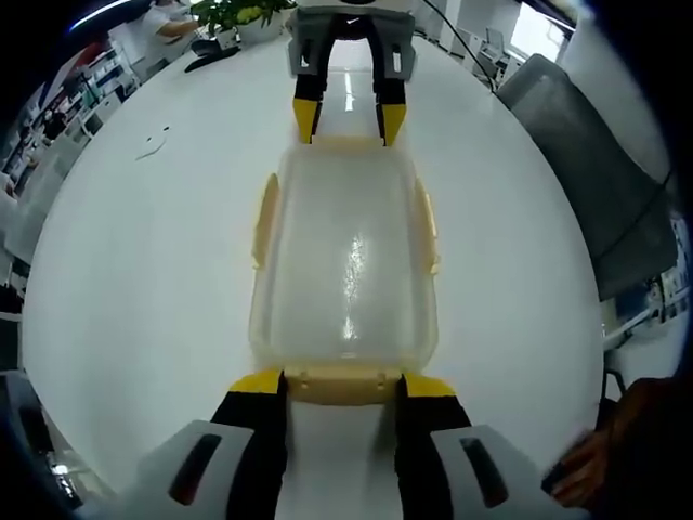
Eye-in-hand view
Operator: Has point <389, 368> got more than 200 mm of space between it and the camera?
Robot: No.
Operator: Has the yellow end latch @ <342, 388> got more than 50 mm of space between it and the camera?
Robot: Yes.
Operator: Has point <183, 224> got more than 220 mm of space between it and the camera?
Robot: No.
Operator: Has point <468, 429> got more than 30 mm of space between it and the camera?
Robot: Yes.
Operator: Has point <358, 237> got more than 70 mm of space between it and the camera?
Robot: Yes.
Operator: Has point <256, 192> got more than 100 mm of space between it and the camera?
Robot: Yes.
